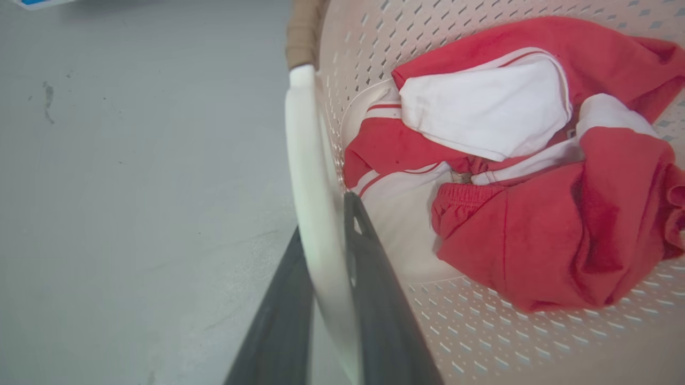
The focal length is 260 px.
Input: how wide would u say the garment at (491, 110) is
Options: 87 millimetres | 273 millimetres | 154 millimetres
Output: 87 millimetres
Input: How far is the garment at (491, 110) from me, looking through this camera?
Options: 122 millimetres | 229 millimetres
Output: 229 millimetres
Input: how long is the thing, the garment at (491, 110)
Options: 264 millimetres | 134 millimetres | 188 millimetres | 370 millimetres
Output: 134 millimetres
